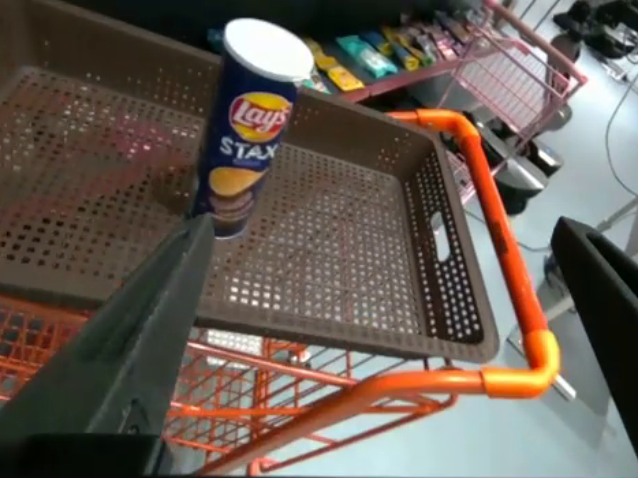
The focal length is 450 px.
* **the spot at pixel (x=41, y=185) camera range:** 449 mm
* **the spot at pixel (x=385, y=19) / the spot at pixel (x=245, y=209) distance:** 1487 mm
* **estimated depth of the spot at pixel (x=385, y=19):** 1675 mm
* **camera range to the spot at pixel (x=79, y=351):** 78 mm
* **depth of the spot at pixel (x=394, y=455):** 1279 mm
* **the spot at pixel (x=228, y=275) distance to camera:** 458 mm
